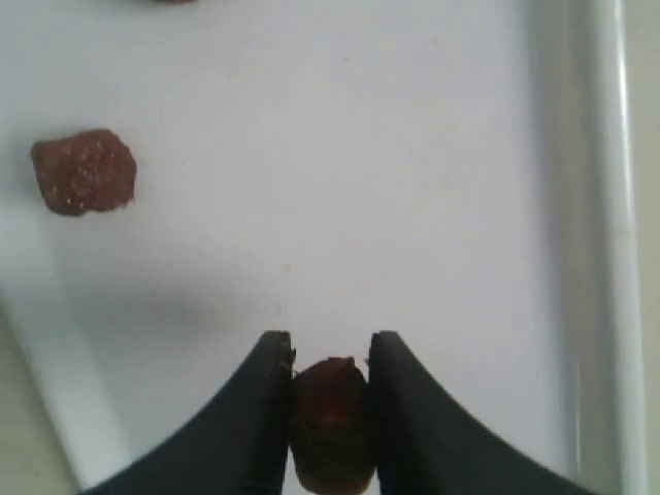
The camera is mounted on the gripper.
What's the distance to pixel column 157, row 53 from the camera position in cm? Answer in JSON.
=> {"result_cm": 14.4}
What's the distance to pixel column 39, row 153 from the camera position in cm? Answer in JSON.
=> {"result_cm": 13.3}
What's the distance to pixel column 398, row 259 from the camera position in cm? Answer in JSON.
=> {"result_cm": 14.9}
What's the distance to pixel column 113, row 186 from the camera position in cm? Answer in JSON.
=> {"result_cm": 14.2}
What's the distance to pixel column 381, row 76 from the camera position in cm? Answer in JSON.
=> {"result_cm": 13.5}
What's the distance to pixel column 124, row 122 from the camera position in cm? Answer in JSON.
=> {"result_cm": 15.2}
Judge whether pixel column 559, row 119 lies more than 7.9 cm away from the camera. Answer in JSON.
=> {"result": true}
